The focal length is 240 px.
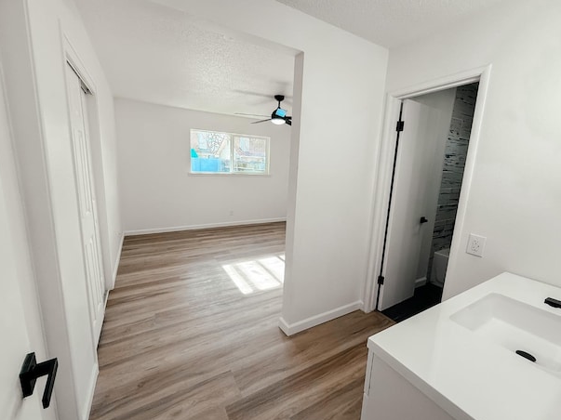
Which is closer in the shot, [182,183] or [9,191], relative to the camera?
[9,191]

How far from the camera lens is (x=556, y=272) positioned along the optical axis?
1318 millimetres

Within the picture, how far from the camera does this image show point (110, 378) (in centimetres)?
164

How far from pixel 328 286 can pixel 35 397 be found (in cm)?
197

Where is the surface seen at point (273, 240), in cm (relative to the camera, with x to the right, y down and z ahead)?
(-14, 59, 471)

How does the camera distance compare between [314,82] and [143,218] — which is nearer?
[314,82]

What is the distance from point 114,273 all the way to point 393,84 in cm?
361

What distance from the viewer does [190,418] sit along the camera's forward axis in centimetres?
141

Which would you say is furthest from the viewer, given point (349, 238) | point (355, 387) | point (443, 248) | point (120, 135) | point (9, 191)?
point (120, 135)

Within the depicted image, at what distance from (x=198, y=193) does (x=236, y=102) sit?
2060mm

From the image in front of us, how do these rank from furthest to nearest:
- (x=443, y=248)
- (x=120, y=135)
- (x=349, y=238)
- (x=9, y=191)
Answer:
(x=120, y=135) > (x=443, y=248) > (x=349, y=238) > (x=9, y=191)

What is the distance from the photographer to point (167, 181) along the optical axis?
476 centimetres

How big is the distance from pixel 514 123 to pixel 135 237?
5.17 m

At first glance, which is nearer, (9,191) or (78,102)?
(9,191)

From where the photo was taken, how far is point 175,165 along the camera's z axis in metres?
4.77

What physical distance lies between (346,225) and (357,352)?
1.04 meters

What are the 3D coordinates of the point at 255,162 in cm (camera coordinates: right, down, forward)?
(-59, -113, 568)

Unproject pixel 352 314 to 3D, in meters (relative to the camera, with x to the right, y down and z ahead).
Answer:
(0.72, 1.05, 2.45)

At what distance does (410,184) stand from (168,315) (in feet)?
8.73

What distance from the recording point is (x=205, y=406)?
148 cm

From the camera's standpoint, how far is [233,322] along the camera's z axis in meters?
2.26

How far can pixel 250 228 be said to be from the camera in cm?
549

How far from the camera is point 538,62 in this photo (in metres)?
1.32
